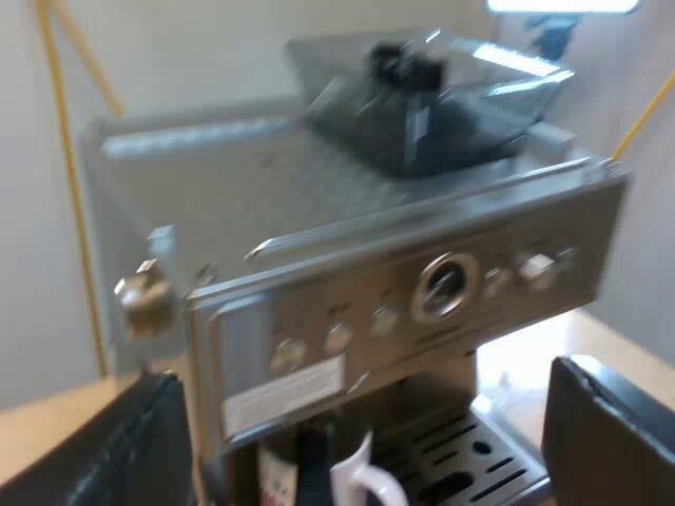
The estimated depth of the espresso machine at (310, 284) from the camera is 0.319m.
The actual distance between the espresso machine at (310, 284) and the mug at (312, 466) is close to 0.115m.
